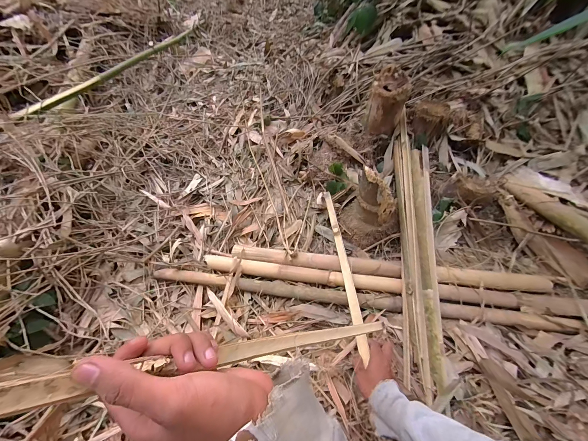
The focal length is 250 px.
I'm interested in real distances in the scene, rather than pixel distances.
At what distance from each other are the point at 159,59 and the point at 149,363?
2.067 metres

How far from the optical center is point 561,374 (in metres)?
0.578

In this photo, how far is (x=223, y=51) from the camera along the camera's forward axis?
6.537 ft

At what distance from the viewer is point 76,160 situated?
37.37 inches

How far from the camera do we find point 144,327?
2.369 feet

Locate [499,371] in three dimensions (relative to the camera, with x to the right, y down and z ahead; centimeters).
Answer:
(44.3, 32.4, 53.9)

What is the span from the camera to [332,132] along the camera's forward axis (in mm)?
1050

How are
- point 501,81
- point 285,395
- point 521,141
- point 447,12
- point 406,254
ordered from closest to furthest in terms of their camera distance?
point 285,395, point 406,254, point 521,141, point 501,81, point 447,12

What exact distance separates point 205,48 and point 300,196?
66.79 inches

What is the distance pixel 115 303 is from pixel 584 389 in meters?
1.195

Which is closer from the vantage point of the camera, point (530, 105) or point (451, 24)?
point (530, 105)

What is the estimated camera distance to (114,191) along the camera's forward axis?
104.0 centimetres

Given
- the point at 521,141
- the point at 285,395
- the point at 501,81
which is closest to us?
the point at 285,395

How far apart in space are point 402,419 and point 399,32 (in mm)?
1688

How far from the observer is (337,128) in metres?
1.079

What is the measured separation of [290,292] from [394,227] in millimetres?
386

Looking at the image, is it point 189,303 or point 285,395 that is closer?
point 285,395

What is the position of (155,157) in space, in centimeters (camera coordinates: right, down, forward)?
(-62.2, -28.5, 112.8)

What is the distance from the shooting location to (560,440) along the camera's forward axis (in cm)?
50.3

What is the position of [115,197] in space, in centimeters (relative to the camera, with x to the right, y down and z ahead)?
(-72.4, -9.2, 101.6)

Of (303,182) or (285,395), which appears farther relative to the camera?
(303,182)

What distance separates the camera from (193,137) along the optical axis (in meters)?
1.259

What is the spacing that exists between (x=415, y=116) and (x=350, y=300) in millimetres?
732
